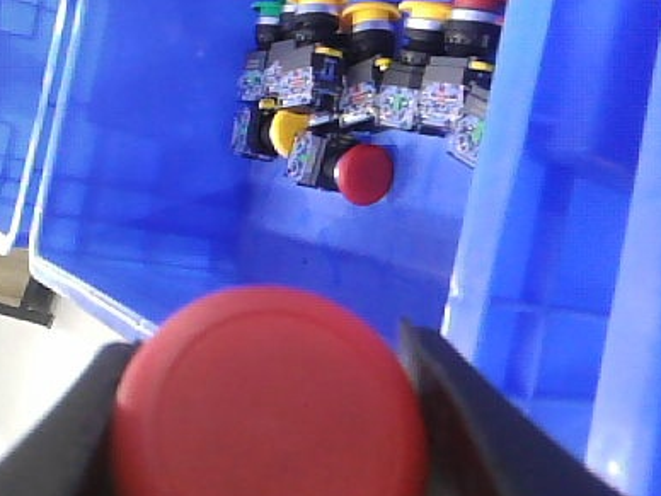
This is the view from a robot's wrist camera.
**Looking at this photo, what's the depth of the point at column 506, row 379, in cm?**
24.9

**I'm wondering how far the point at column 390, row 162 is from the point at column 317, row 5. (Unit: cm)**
10.8

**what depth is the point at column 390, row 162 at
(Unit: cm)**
51.9

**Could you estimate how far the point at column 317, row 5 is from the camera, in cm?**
51.6

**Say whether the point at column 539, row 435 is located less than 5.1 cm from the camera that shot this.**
No

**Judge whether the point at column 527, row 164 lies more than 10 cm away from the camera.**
Yes

